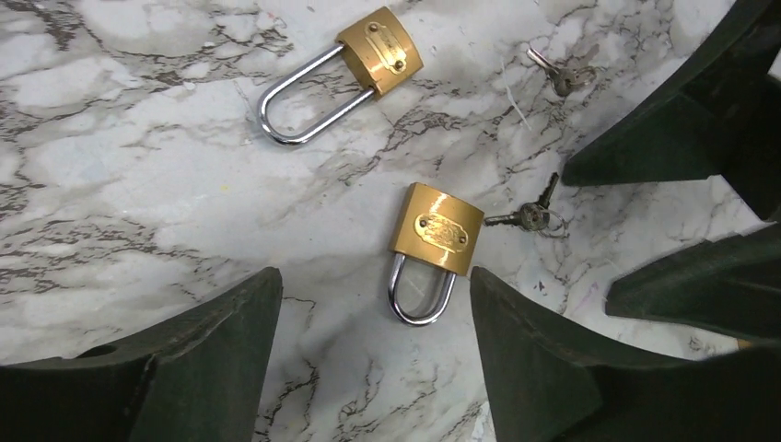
Q1. is it lined up with the padlock seen at column 375, row 46 within 2 cm or not
Answer yes or no.
A1. no

Q2. So how far away from us is the padlock seen at column 375, row 46 in this picture? Measure in centimetres. Leave out the unit.
A2. 16

